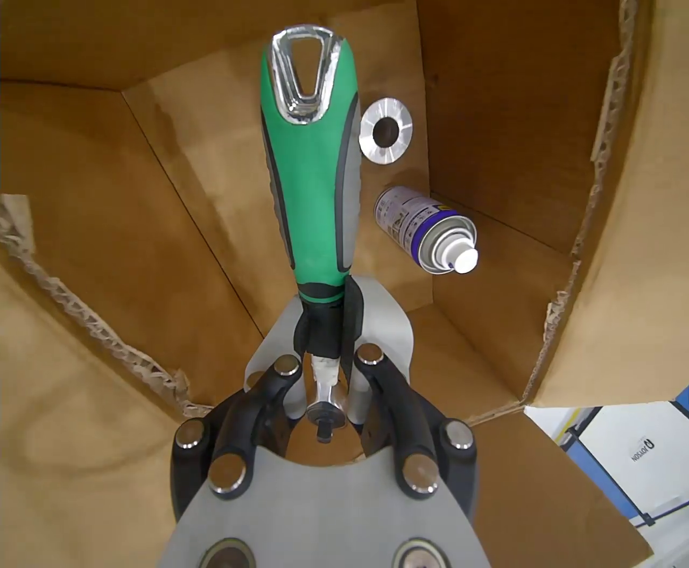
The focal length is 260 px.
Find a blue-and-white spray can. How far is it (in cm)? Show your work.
Position in the image: (425, 229)
Edge pixels: (412, 259), (441, 203)
Apparent size = √((441 - 412)² + (259 - 203)²) = 63 px
Physical size ≈ 4.5 cm
Depth = focal length × physical size / apparent size = 260 × 4.5 / 63 = 18.6 cm
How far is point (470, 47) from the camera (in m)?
0.143
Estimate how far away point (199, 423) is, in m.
0.073
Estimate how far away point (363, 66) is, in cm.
18.7
